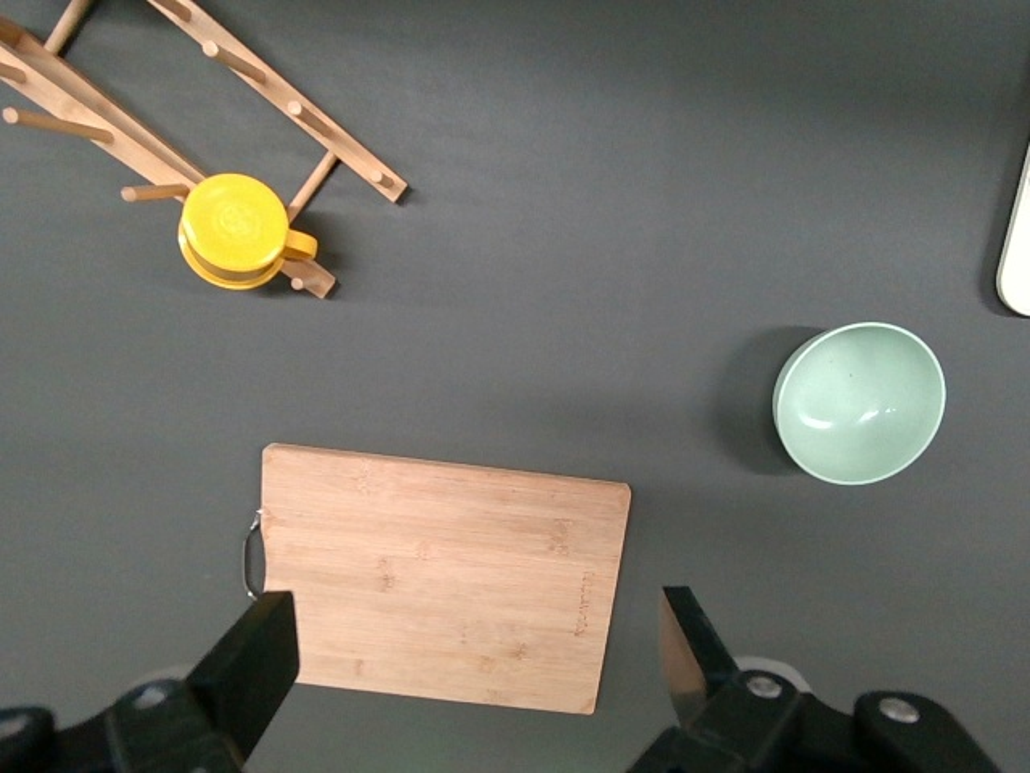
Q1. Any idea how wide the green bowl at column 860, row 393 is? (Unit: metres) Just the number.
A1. 0.132

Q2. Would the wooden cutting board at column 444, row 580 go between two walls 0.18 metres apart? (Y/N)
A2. N

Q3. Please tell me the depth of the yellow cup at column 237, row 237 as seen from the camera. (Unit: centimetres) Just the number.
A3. 42.5

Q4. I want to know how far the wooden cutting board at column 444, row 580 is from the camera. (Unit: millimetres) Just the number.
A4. 580

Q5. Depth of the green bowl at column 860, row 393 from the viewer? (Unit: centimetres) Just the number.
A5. 54.1

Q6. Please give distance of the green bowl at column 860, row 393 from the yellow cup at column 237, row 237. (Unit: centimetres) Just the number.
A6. 51.6

